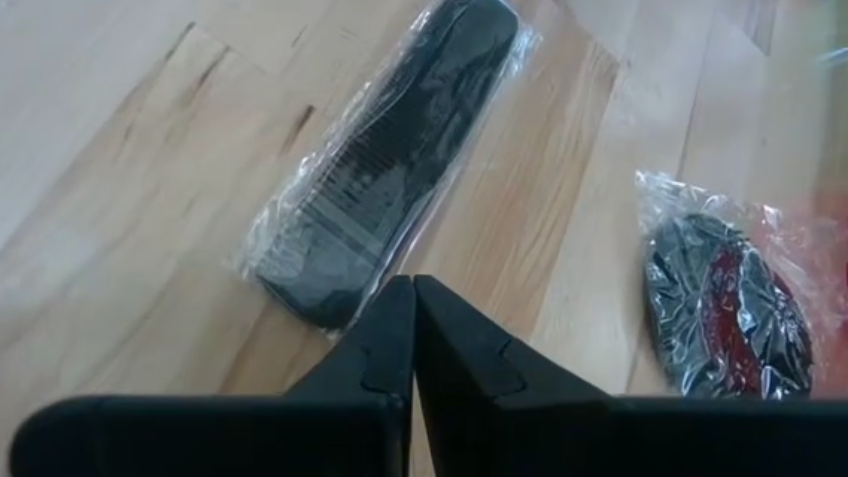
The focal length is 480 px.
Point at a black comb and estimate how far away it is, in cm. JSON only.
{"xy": [339, 240], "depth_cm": 12.9}
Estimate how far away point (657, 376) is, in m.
0.170
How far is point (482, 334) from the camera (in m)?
0.075
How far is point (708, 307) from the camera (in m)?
0.178
